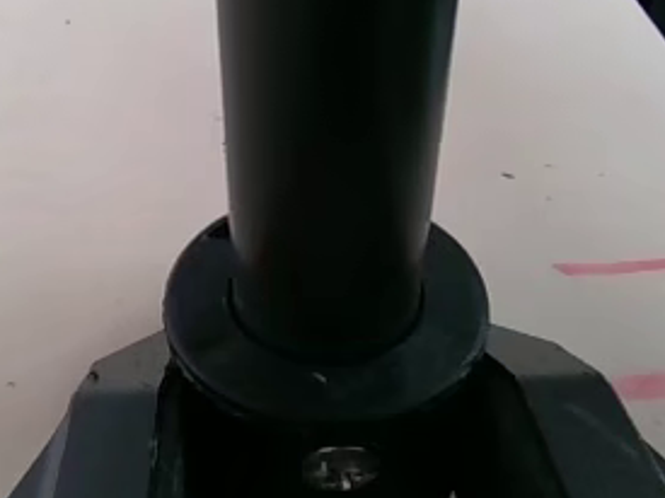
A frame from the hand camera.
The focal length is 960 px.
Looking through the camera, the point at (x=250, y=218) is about 73 millimeters away.
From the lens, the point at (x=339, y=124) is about 66 millimeters away.
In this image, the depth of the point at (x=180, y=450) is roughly 75 millimeters.
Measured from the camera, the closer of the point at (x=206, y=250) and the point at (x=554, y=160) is the point at (x=206, y=250).
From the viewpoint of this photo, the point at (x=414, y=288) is 79 millimeters away.
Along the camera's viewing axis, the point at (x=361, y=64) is 63 millimeters out.
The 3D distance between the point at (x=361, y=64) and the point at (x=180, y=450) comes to 34 millimeters.
